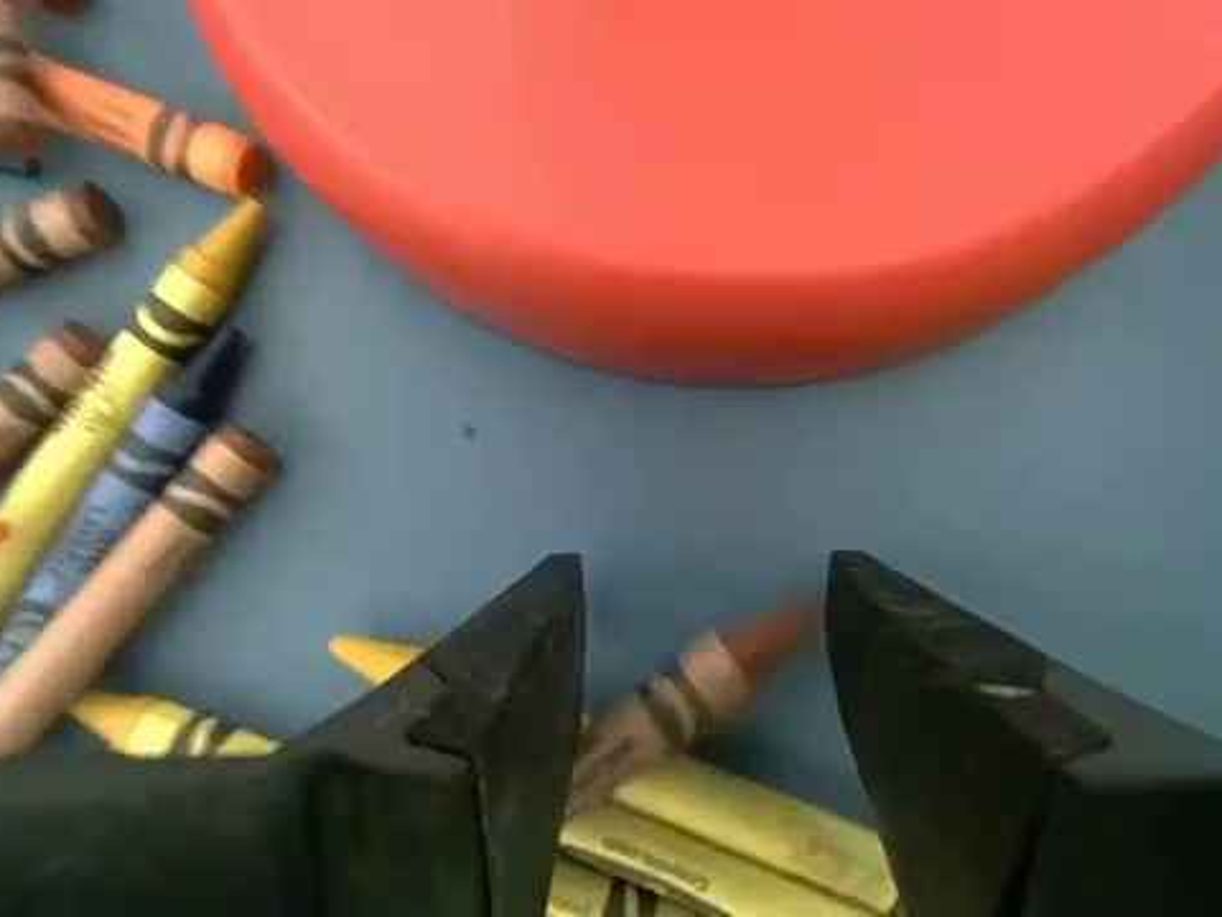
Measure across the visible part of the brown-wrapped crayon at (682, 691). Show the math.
Real span ≈ 1.1 cm
Endpoints: (666, 668), (714, 734)
Span in pixels = √((714 − 666)² + (734 − 668)²) = 82 px
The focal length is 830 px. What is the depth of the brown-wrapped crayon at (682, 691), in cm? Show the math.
Distance from the camera = focal length × real span ÷ span in pixels = 830 × 1.1 ÷ 82 = 11.1 cm
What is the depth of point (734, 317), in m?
0.091
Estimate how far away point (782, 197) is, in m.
0.085
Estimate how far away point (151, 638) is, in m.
0.115
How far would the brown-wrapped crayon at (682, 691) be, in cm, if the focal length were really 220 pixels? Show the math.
Distance from the camera = focal length × real span ÷ span in pixels = 220 × 1.1 ÷ 82 = 3.0 cm
